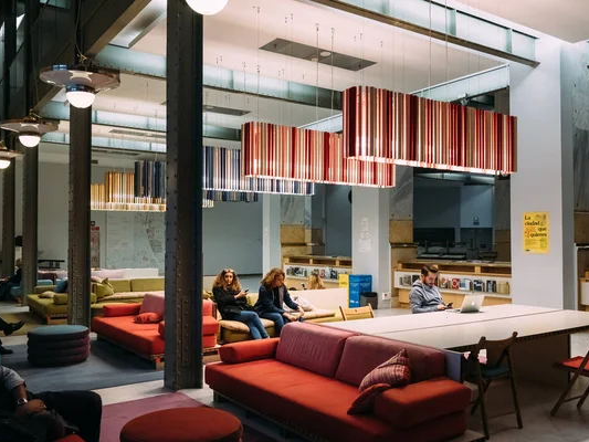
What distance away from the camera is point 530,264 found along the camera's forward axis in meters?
10.0

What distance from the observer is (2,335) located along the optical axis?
10227mm

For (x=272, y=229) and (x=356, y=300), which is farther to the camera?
(x=272, y=229)

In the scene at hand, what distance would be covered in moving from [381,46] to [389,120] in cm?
422

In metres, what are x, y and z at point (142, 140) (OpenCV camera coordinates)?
(-4.94, -2.60, 18.65)

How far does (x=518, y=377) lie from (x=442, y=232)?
64.4 ft

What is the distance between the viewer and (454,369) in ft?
14.8

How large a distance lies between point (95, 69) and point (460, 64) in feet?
24.5

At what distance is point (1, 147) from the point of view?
9580 millimetres

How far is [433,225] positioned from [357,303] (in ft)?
41.6

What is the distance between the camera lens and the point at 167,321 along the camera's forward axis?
21.8 feet

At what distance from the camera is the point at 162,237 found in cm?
2339

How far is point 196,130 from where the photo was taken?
6648 millimetres

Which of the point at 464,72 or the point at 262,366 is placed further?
the point at 464,72

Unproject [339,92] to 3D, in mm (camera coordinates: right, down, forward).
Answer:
(1081, -3065, 13589)

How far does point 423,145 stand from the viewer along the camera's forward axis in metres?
6.43

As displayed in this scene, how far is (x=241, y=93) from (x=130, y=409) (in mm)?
7685

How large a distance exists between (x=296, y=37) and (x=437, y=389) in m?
6.86

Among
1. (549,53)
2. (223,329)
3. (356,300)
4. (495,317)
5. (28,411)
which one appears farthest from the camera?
(356,300)

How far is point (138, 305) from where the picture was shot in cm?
981

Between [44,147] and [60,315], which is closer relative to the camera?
[60,315]

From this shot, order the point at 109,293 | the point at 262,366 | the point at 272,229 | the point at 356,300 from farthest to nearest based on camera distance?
the point at 272,229, the point at 356,300, the point at 109,293, the point at 262,366

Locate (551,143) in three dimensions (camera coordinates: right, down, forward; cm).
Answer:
(445, -135, 978)
